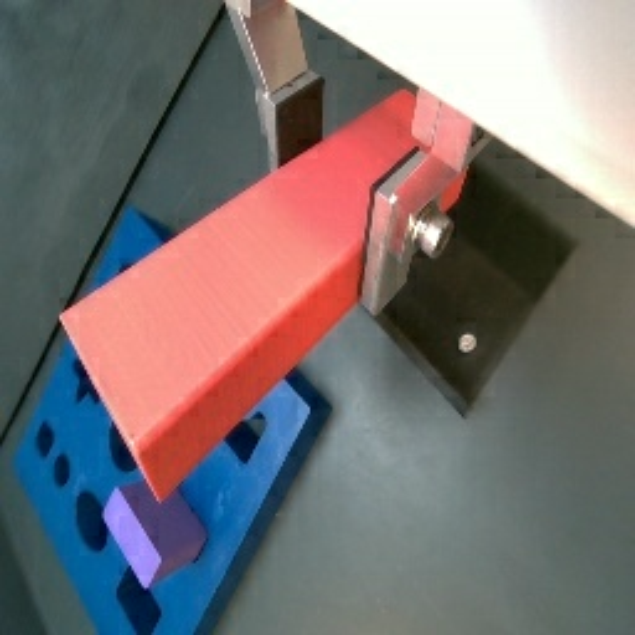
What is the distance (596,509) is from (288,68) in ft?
0.899

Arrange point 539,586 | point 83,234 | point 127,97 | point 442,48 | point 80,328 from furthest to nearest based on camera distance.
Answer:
1. point 83,234
2. point 127,97
3. point 539,586
4. point 80,328
5. point 442,48

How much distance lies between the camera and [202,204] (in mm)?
390

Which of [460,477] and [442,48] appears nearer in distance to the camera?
[442,48]

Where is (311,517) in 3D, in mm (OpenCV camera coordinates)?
(1, 121, 318)

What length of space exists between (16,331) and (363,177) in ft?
1.488

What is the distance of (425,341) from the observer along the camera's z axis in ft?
0.959

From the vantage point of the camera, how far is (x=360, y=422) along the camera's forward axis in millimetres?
311

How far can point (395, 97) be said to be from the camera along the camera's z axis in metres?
0.184

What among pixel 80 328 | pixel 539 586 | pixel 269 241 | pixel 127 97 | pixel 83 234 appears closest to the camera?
pixel 80 328

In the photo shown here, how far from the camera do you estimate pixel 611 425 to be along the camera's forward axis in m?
0.251

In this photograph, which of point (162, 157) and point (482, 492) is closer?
point (482, 492)

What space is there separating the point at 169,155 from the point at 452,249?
0.980ft

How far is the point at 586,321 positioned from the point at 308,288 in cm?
23.5

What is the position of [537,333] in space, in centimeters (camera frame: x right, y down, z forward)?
(16.0, 0.7, 27.2)

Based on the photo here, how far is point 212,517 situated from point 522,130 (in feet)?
0.951

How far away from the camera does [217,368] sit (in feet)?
0.336

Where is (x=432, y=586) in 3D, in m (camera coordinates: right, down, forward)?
(0.089, 0.145, 0.280)

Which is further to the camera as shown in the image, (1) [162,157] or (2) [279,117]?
(1) [162,157]

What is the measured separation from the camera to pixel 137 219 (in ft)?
1.161

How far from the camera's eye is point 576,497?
0.832 ft

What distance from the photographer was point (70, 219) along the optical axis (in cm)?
41.6

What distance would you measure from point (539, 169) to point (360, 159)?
0.645 feet
